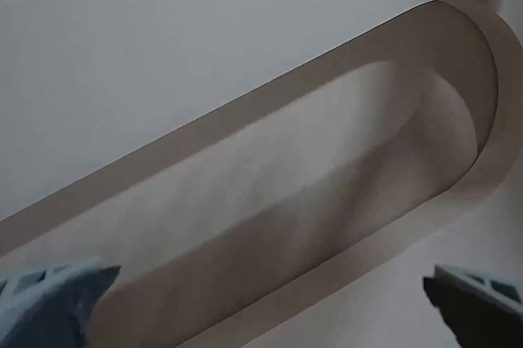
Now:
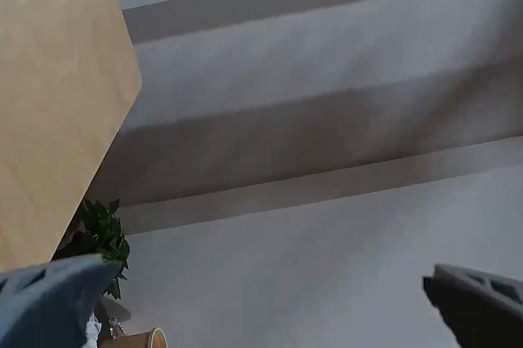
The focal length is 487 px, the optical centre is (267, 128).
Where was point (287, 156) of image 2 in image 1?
[220, 296]
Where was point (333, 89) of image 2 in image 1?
[242, 218]
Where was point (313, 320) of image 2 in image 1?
out of view
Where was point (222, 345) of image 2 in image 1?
out of view
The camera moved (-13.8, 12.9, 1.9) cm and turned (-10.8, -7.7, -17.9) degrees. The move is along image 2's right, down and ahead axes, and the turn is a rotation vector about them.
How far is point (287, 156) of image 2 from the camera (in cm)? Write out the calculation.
Same point in image 1: (220, 296)
Lens distortion: small
Corrected for the turn = (220, 296) rotated by (10.8, 7.7, 17.9) degrees = (252, 187)
Parallax in x = 252 − 287 = -35 px
Pixels from centre = 252 − 267 = -15 px
Depth = (focal length × move right − pixels from centre × move ahead) / parallax = (487 × (-13.8) − (-15) × 1.9) / (-35) = (-6720.6 − (-28.5)) / (-35) = -6692.1 / (-35) = 191.2 cm
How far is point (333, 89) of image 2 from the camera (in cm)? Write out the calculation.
Same point in image 1: (242, 218)
Lens distortion: small
Corrected for the turn = (242, 218) rotated by (10.8, 7.7, 17.9) degrees = (295, 125)
Parallax in x = 295 − 333 = -38 px
Pixels from centre = 295 − 267 = 28 px
Depth = (focal length × move right − pixels from centre × move ahead) / parallax = (487 × (-13.8) − 28 × 1.9) / (-38) = (-6720.6 − 53.2) / (-38) = -6773.8 / (-38) = 178.3 cm
